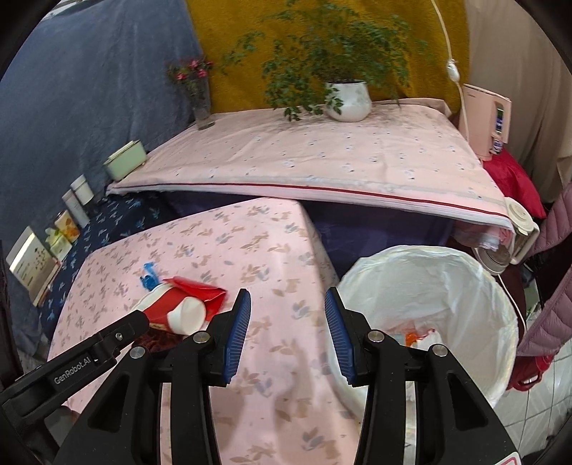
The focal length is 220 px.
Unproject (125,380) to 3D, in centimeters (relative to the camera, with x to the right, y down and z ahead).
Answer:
(-5.5, 4.7, 4.8)

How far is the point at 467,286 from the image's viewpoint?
0.788 feet

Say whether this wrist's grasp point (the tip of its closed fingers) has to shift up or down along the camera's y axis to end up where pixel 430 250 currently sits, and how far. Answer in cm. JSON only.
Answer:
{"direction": "up", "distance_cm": 2.2}

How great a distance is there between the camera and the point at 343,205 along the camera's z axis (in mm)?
586

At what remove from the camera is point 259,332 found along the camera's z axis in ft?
0.821

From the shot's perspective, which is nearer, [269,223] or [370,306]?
[370,306]

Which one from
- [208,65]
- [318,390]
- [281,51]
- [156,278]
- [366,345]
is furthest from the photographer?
[208,65]

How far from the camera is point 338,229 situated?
25.89 inches

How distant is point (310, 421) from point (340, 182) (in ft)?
1.197

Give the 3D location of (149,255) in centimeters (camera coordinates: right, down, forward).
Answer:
(-28.6, 3.2, 39.5)

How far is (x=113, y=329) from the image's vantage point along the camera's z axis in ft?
0.346

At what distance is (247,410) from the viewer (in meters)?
0.183

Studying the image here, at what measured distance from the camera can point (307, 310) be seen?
25.9 centimetres

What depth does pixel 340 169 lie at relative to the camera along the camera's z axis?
1.359 feet

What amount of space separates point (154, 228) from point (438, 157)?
0.704 meters

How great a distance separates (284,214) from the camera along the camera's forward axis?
1.333ft

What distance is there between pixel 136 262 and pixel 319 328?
15.43 inches

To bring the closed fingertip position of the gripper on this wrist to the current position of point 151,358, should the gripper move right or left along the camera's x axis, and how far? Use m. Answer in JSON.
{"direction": "left", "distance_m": 0.052}

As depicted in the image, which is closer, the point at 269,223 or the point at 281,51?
the point at 269,223

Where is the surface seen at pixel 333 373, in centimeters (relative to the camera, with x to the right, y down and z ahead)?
(4.5, 12.9, 18.5)

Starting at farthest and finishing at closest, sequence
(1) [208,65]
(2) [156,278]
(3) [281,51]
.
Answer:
(1) [208,65] > (3) [281,51] > (2) [156,278]

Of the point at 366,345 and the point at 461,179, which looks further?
the point at 461,179

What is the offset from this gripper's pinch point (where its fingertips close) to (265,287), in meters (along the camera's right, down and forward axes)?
(-0.032, 0.028, 0.167)

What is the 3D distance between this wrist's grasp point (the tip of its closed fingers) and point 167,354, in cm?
7.8

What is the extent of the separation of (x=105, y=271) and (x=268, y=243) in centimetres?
42.2

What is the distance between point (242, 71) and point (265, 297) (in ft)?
3.535

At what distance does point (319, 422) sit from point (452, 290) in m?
0.267
